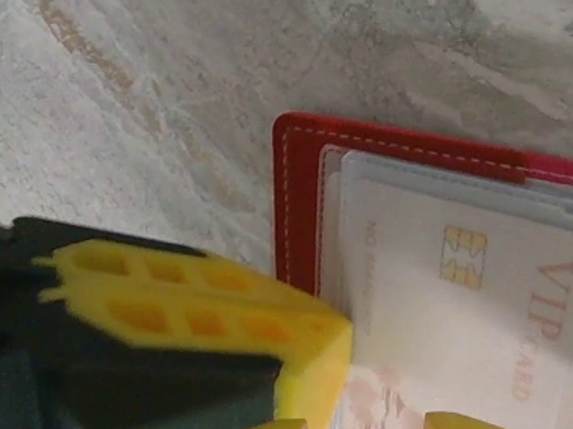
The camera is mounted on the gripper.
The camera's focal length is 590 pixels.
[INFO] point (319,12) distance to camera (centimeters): 13
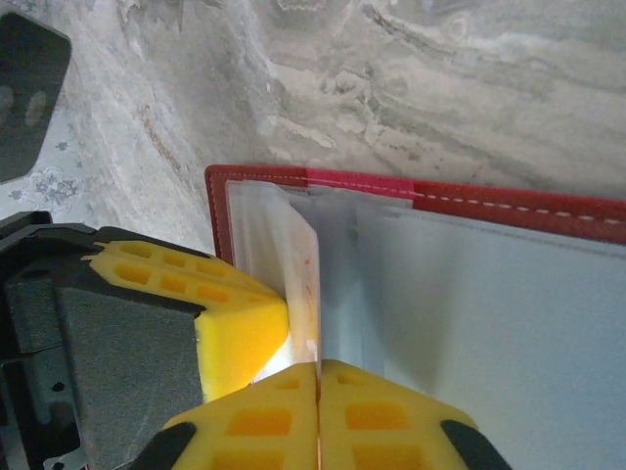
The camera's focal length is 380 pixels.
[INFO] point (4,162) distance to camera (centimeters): 10
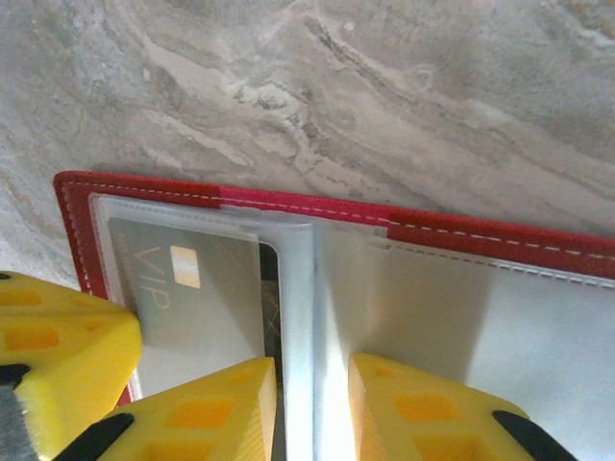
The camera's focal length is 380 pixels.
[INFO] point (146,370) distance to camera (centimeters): 12
